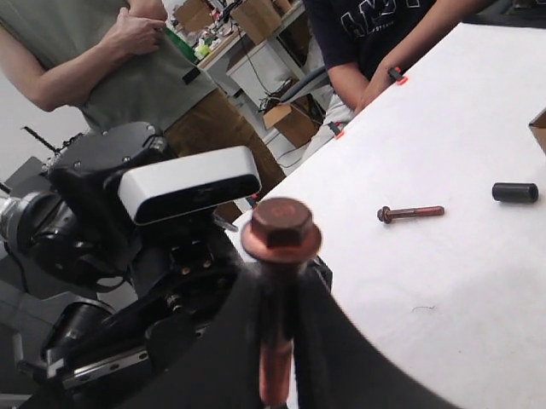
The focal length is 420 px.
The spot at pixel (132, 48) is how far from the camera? 87.4 centimetres.
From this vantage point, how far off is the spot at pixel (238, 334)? 8.1 centimetres.
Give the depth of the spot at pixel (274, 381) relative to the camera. 12.1 centimetres.
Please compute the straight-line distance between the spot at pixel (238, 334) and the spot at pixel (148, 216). 11.9 centimetres.
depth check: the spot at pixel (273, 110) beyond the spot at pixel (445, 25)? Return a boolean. True
